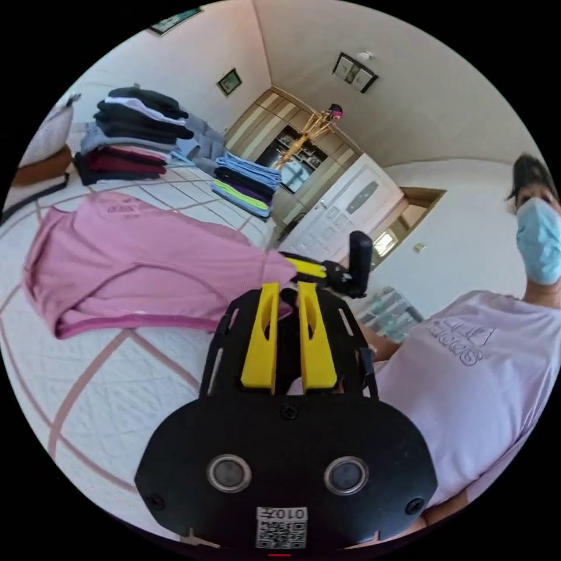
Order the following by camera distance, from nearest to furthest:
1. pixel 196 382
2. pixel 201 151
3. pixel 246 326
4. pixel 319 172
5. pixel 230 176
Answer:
1. pixel 246 326
2. pixel 196 382
3. pixel 230 176
4. pixel 201 151
5. pixel 319 172

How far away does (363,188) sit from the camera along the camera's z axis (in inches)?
82.02

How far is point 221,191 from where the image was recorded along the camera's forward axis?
0.842 m

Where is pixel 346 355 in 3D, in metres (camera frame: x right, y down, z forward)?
(0.031, 0.032, 0.071)

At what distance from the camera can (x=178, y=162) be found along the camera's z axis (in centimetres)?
79.4

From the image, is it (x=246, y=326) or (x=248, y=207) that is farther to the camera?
(x=248, y=207)

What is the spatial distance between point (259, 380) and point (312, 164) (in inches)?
162.52

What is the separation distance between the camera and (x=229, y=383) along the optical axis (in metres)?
0.061

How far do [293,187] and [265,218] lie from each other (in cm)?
300.7

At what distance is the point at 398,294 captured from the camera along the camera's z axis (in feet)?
3.729

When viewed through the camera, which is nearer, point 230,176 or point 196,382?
point 196,382

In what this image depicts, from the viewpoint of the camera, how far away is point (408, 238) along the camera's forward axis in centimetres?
143.9

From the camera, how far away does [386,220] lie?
224.8cm

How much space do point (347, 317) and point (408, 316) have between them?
1.232 m

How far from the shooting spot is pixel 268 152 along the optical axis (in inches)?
112.49

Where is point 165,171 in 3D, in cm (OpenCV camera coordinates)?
(-48.6, -47.7, 47.4)

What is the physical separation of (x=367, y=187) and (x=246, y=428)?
9.479 ft

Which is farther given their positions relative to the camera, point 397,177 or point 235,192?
point 397,177

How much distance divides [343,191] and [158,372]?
108.63 inches

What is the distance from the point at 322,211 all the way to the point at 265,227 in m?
1.756

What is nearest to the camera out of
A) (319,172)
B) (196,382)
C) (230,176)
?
(196,382)

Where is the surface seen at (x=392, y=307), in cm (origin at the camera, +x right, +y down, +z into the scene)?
(87.0, 15.9, 111.5)

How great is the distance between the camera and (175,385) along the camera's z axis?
0.165 m
